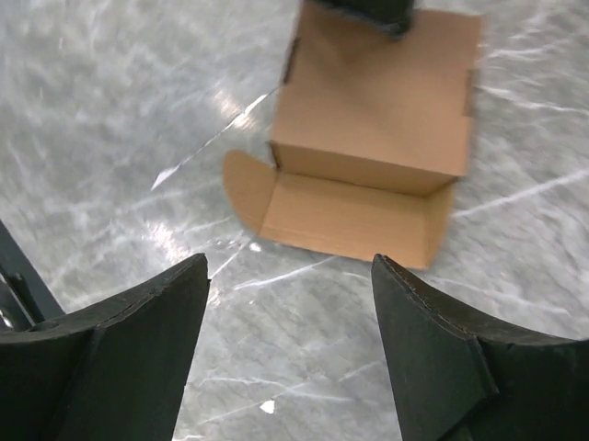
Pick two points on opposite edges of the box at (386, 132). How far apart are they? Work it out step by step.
Physical size ≈ 10.8 cm
Edge pixels: (275, 116), (468, 145)
Apparent size = √((468 − 275)² + (145 − 116)²) = 195 px
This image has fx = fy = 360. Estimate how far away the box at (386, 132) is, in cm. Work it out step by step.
Depth = focal length × physical size / apparent size = 360 × 10.8 / 195 = 19.9 cm
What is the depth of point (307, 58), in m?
0.211
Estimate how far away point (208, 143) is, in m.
0.272
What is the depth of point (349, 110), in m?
0.205
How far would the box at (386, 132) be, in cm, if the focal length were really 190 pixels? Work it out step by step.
Depth = focal length × physical size / apparent size = 190 × 10.8 / 195 = 10.5 cm
